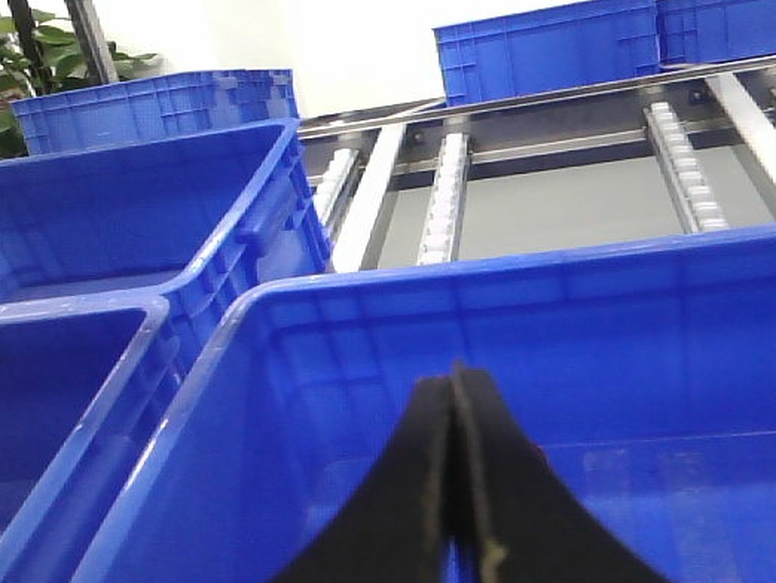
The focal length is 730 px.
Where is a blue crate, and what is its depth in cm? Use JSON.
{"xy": [599, 40], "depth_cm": 131.9}
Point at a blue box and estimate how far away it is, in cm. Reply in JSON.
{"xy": [173, 104], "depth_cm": 154.9}
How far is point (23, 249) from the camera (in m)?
0.861
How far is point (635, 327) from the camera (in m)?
0.454
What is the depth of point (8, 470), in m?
0.575
